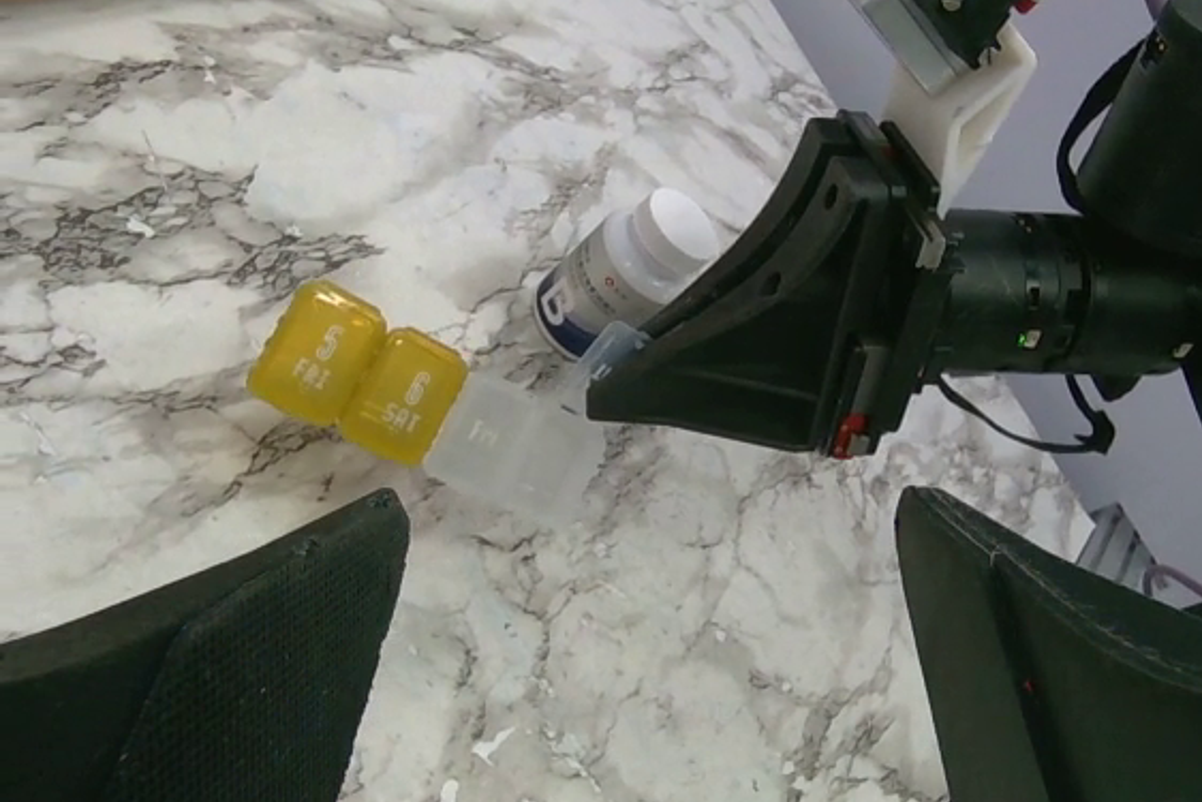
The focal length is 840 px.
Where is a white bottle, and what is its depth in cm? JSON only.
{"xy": [649, 251], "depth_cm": 36.0}
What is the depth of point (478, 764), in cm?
29.1
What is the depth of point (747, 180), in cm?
61.3
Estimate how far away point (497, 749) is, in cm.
29.8
